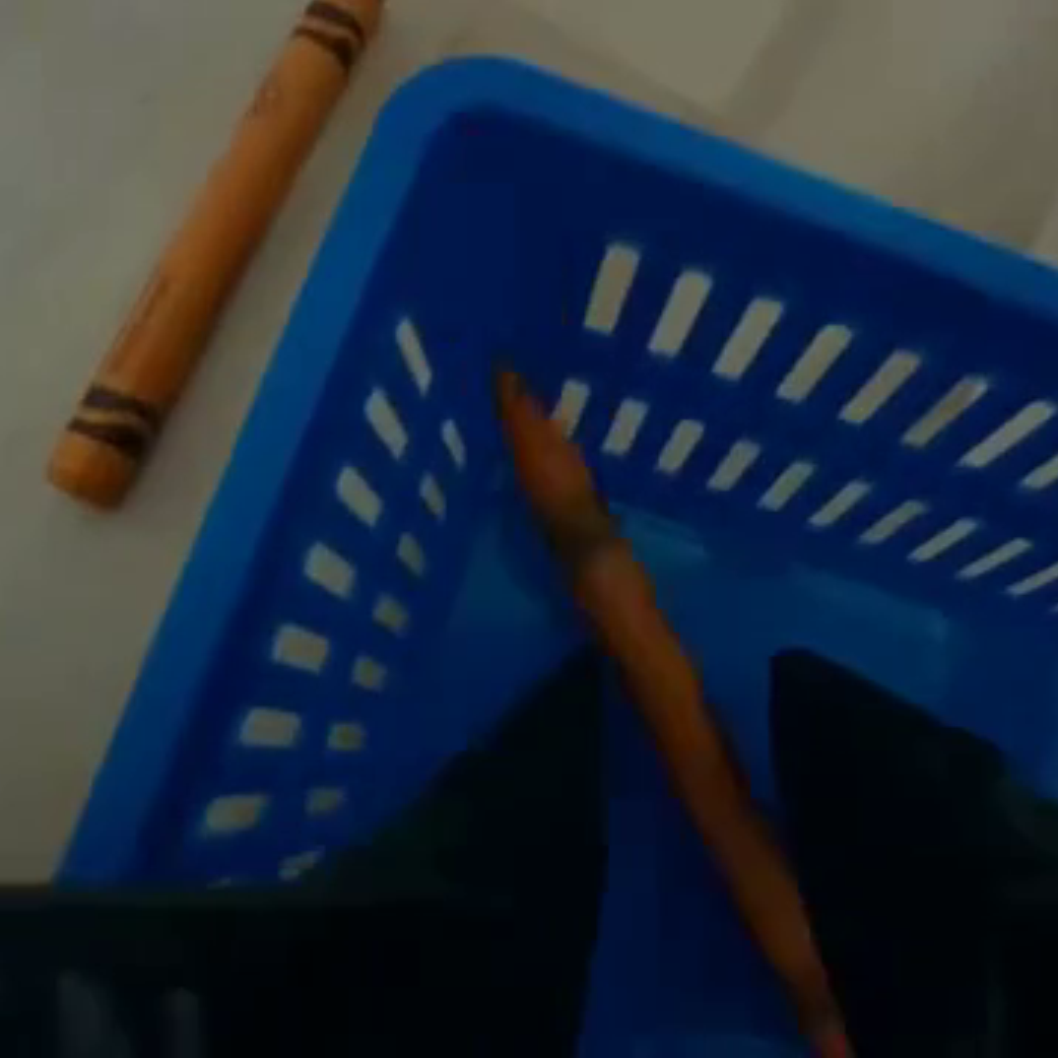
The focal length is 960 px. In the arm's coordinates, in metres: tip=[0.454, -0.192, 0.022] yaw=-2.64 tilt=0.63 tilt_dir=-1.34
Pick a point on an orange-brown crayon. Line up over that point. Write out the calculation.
Orange-brown crayon: pixel (654, 690)
Spot straight below the gripper: (691, 706)
Offset right in the picture ≈ -0.004 m
Offset up in the picture ≈ 0.002 m
Picture right, in the arm's axes = (cos(yaw), sin(yaw)) = (cos(-2.64), sin(-2.64)) = (-0.877, -0.481)
Picture up, in the arm's axes = (-sin(yaw), cos(yaw)) = (0.481, -0.877)
Move = offset right · picture right + offset up · picture up = -0.004 · (-0.877, -0.481) + 0.002 · (0.481, -0.877) = (0.004, 0.000) m
New position = tip + move = (0.454, -0.192) + (0.004, 0.000) = (0.458, -0.192) m
Distance to move = √(0.004² + 0.000²) = 0.004 m
Already lined up (within 0.02 m)? 0.004 < 0.02, so yes
